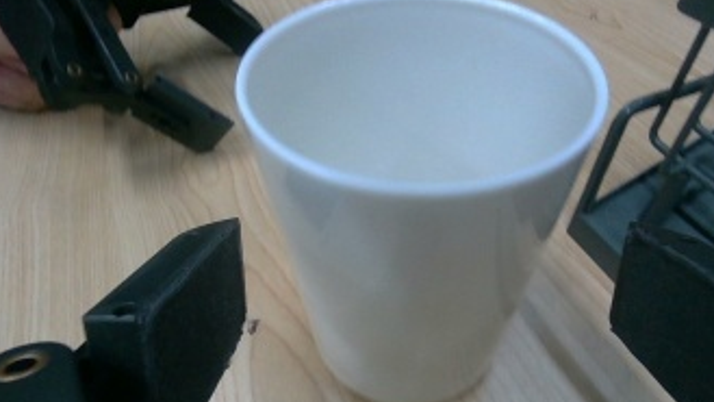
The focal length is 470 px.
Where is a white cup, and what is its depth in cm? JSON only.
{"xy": [424, 94], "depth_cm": 12.9}
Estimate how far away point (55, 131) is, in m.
0.252
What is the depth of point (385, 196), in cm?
7.2
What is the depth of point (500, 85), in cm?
12.0
